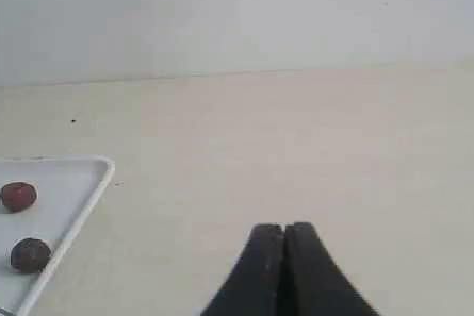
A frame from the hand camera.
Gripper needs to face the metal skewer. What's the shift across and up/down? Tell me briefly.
18.1 centimetres left and 17.4 centimetres down should do it.

